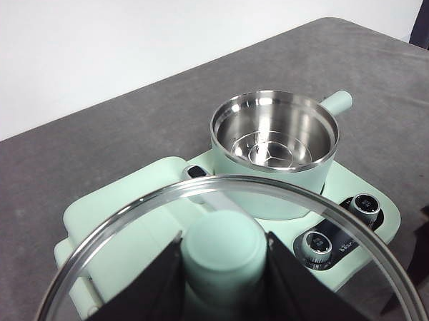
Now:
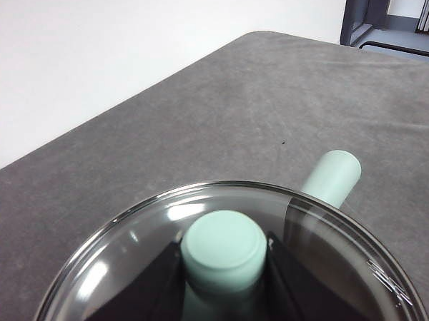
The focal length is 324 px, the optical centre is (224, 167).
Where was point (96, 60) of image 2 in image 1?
[213, 25]
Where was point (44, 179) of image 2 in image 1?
[174, 94]
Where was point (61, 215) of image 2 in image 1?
[184, 113]
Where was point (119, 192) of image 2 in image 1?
[217, 108]
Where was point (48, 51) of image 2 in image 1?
[189, 15]
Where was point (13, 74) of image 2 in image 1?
[168, 27]
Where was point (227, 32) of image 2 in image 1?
[305, 15]
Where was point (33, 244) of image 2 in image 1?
[171, 123]
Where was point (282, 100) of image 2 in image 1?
[333, 71]
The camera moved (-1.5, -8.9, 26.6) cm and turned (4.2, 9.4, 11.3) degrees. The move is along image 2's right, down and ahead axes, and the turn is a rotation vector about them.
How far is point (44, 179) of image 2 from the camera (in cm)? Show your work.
Same point in image 1: (174, 94)
Lens distortion: small
With the camera's turn undone = (174, 94) rotated by (-4.2, -9.4, -11.3) degrees = (107, 133)
Parallax in x = 107 − 44 = 63 px
Pixels from centre = 107 − 224 = -117 px
Depth = (focal length × move right − pixels from centre × move ahead) / parallax = (324 × (-1.5) − (-117) × 26.6) / 63 = (-486 − (-3112.2)) / 63 = 2626.2 / 63 = 41.7 cm
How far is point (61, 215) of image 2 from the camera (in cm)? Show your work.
Same point in image 1: (184, 113)
Lens distortion: small
With the camera's turn undone = (184, 113) rotated by (-4.2, -9.4, -11.3) degrees = (121, 150)
Parallax in y = 150 − 215 = -65 px
Pixels from centre = 150 − 167 = -17 px
Depth = (focal length × move down − pixels from centre × move ahead) / parallax = (324 × (-8.9) − (-17) × 26.6) / (-65) = (-2883.6 − (-452.2)) / (-65) = -2431.4 / (-65) = 37.4 cm
